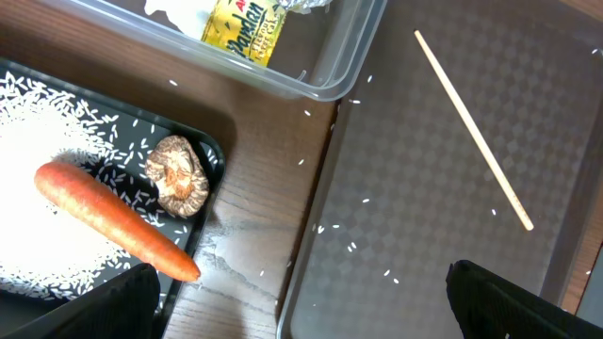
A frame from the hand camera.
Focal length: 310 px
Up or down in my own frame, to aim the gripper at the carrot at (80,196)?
down
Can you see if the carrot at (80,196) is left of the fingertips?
Yes
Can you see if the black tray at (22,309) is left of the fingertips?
Yes
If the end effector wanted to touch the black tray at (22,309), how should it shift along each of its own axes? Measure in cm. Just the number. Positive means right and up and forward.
(-21.9, -13.0, 9.4)
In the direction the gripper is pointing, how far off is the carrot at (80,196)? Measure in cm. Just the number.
10.7
